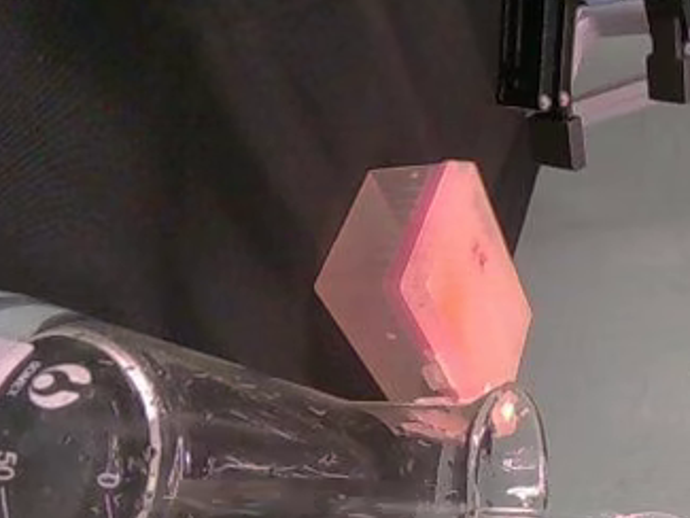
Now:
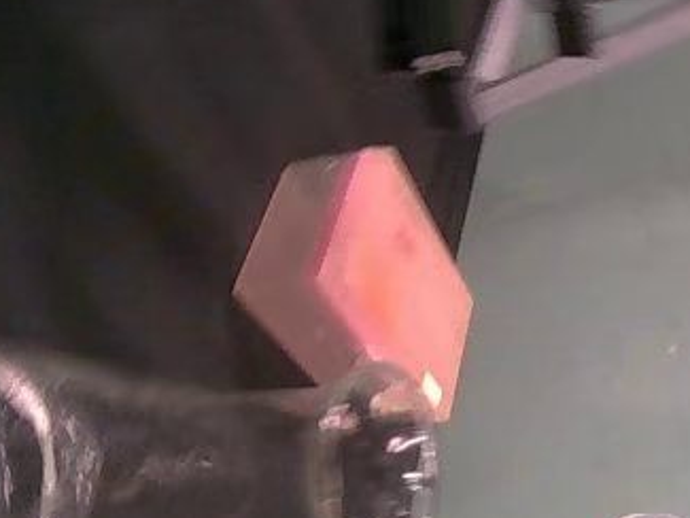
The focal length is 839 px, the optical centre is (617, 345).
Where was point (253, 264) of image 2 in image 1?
[333, 265]
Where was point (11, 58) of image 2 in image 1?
[146, 54]
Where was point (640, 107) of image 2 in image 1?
[687, 133]
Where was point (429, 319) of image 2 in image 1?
[493, 332]
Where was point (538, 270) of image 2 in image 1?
[574, 285]
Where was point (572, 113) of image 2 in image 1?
[619, 133]
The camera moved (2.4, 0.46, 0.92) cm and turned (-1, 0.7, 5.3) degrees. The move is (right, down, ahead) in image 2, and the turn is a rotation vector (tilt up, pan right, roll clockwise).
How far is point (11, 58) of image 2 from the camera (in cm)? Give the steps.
Match in image 1: (146, 54)
Lens distortion: too large to triangulate
Estimated depth ≈ 26.4 cm
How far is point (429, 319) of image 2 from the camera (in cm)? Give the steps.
Match in image 1: (493, 332)
Lens distortion: small
Without the rotation = (493, 332) rotated by (1, -0.7, -5.3) degrees = (481, 329)
Shift in x = 481 - 429 = 52 px
Pixels from centre = 481 - 617 = -136 px
Depth = (focal length × move right - pixels from centre × move ahead) / shift = (839 × 2.4 - (-136) × 0.92) / 52 = (2013.6 - (-125.12)) / 52 = 2138.72 / 52 = 41.1 cm
